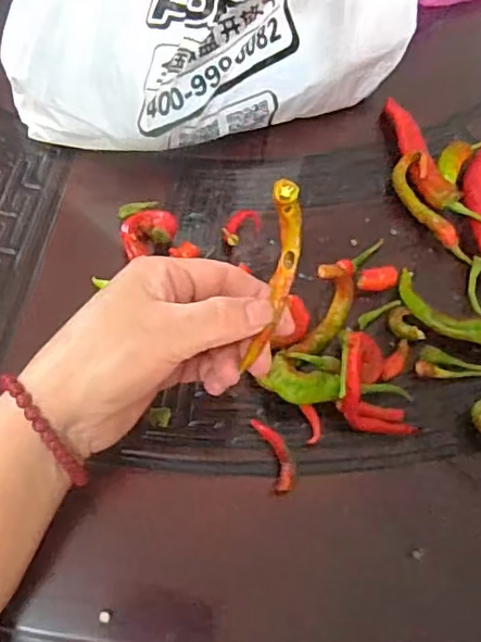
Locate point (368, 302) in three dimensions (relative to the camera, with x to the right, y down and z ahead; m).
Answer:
(0.078, -0.016, 0.411)

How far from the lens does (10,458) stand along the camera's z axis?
0.244 metres

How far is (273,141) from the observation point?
1.516 ft

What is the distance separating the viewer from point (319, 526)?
0.470 m

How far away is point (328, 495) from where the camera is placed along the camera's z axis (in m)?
0.469

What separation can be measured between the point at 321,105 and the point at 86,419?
300 millimetres

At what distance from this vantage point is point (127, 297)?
0.860 ft

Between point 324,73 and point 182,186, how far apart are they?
0.124 meters

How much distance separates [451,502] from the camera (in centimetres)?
45.2

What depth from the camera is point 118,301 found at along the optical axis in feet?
0.857

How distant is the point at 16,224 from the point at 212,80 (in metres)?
0.158

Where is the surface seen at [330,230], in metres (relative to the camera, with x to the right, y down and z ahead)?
(0.059, -0.066, 0.436)

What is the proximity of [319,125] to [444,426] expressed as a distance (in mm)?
229

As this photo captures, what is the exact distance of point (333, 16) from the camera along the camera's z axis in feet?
1.326

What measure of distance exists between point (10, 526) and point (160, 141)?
24.3 centimetres

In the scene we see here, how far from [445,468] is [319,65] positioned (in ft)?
0.931

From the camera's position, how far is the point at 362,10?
40.7 centimetres

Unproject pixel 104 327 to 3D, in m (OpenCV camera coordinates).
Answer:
(-0.058, 0.001, 0.256)
